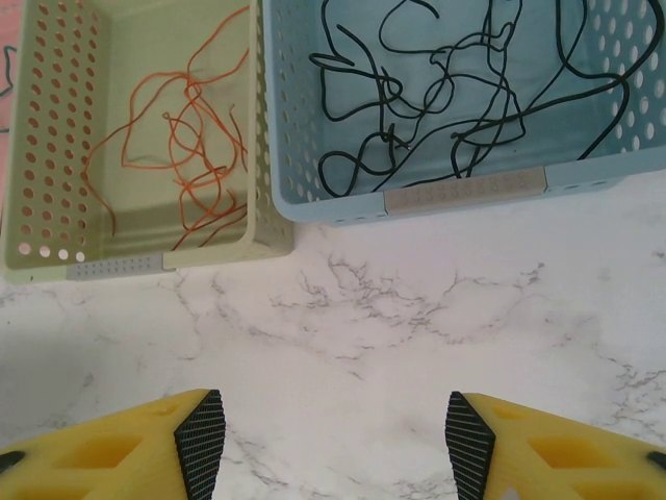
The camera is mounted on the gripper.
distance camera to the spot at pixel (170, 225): 0.356 meters
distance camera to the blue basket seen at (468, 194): 0.206 meters
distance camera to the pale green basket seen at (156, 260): 0.258 meters
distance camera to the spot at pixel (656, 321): 0.243 meters
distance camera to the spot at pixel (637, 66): 0.201 meters
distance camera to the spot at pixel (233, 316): 0.328 meters
